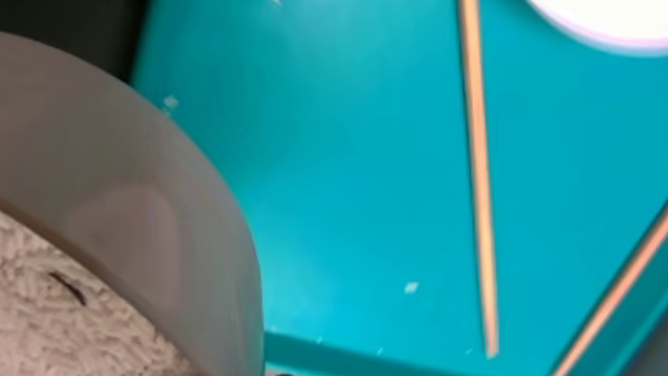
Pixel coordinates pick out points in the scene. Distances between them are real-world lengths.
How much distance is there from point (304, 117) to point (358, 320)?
120 mm

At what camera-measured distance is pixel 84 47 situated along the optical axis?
22.1 centimetres

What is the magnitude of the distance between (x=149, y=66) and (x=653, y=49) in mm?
231

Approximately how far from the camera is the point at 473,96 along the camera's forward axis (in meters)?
0.26

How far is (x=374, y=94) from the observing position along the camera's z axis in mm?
255

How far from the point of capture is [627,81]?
0.910ft

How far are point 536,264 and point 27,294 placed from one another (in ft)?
0.87

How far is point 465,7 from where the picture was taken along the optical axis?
0.803ft

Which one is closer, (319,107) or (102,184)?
(102,184)

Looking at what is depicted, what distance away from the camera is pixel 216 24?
0.750 ft

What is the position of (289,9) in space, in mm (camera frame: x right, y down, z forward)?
(-19, -76, 233)

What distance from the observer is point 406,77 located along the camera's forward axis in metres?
0.26

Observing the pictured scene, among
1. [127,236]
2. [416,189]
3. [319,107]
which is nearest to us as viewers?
[127,236]

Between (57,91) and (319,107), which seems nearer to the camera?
(57,91)

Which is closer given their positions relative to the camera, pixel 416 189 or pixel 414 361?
pixel 416 189

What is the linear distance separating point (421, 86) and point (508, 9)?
48 millimetres

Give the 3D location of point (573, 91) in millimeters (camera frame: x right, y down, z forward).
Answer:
(112, -45, 274)

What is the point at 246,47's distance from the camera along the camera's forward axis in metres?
0.23

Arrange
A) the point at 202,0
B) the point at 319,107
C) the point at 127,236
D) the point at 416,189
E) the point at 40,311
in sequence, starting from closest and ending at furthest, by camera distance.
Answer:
the point at 127,236, the point at 40,311, the point at 202,0, the point at 319,107, the point at 416,189

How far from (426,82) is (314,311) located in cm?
13.2

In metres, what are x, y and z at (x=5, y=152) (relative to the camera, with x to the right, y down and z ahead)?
(-0.040, -0.004, 0.061)

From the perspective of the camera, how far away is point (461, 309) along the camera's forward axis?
0.31 metres

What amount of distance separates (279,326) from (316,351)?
2.6cm
